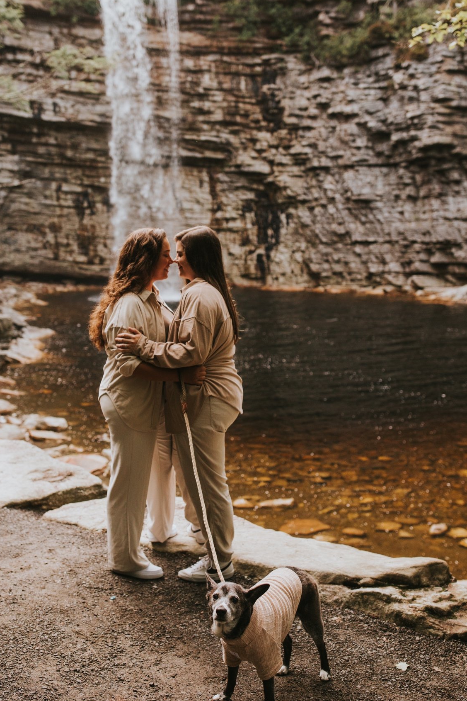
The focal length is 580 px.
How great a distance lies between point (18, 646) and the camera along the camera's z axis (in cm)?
324

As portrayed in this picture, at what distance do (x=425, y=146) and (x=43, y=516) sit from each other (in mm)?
25538

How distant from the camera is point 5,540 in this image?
4.45 meters

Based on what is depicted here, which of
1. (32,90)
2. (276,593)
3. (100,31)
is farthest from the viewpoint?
(100,31)

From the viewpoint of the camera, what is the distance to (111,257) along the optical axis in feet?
96.3

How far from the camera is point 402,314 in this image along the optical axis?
67.2ft

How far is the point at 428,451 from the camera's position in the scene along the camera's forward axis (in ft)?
28.0

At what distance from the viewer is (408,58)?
25.9 metres

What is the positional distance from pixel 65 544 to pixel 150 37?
2814 centimetres

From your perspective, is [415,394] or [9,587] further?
[415,394]

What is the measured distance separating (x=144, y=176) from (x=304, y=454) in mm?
23916

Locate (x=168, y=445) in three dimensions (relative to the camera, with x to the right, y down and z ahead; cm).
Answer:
(-47, 68, 423)

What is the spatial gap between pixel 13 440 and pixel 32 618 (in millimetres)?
3826

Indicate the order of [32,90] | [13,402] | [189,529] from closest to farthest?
[189,529] → [13,402] → [32,90]

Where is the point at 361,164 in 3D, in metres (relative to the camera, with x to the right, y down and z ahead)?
(6.22, -9.03, 28.10)

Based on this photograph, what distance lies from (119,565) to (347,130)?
2765 centimetres

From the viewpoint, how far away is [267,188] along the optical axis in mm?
30190

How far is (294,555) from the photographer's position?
14.1 ft

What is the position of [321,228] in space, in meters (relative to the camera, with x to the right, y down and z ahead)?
(4.40, -6.16, 29.19)

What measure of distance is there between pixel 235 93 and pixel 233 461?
2518 cm

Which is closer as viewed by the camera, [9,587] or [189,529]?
[9,587]

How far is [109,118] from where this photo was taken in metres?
27.2

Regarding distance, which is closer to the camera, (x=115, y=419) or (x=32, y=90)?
(x=115, y=419)
